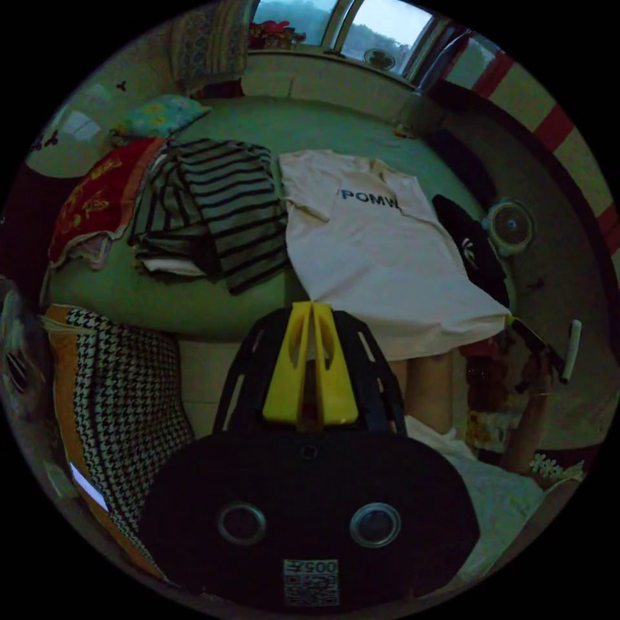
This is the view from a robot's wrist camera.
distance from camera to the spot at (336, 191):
563 mm
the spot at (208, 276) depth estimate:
423 mm
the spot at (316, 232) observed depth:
500 mm
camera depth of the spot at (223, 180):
364 mm
